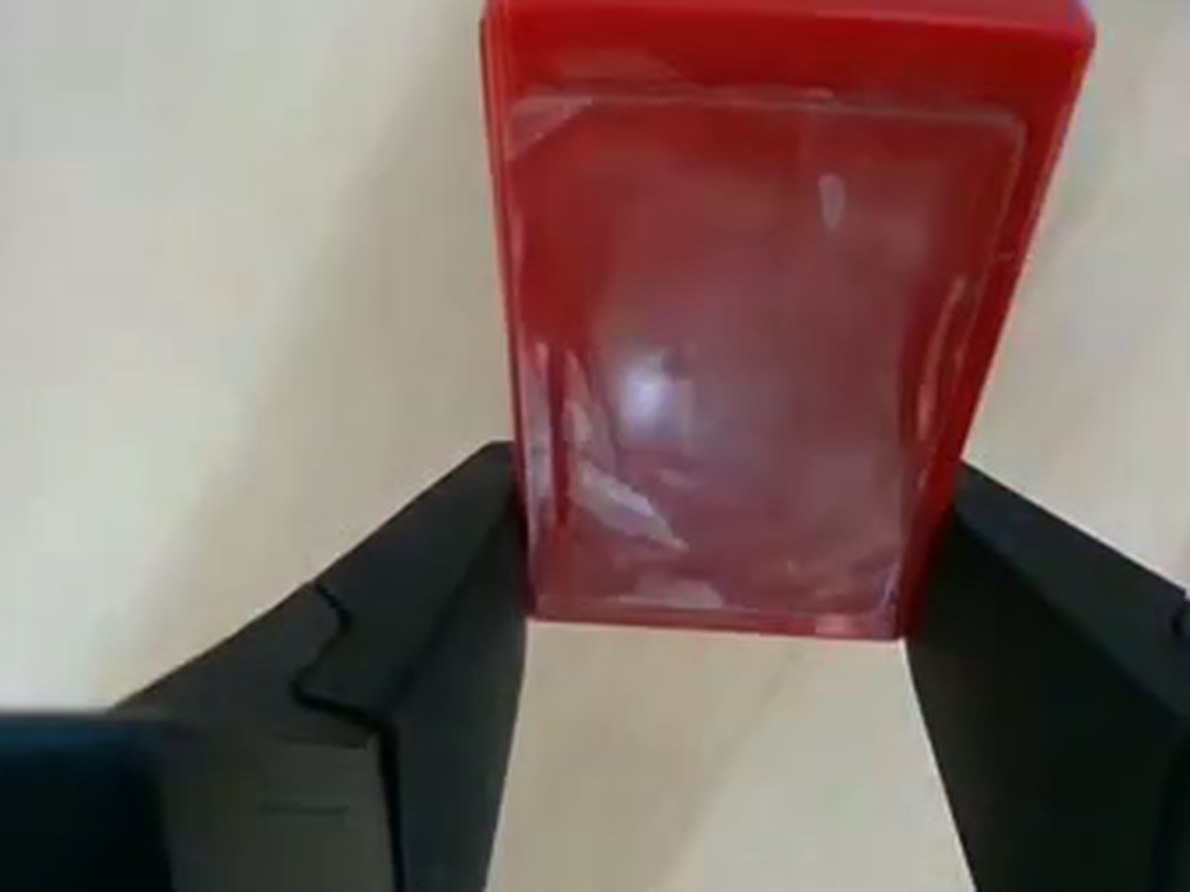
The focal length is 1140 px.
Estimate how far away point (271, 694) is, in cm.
6.1
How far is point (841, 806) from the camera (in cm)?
19.3
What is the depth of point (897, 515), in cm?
8.7
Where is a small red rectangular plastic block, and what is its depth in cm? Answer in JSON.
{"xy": [782, 75], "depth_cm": 6.6}
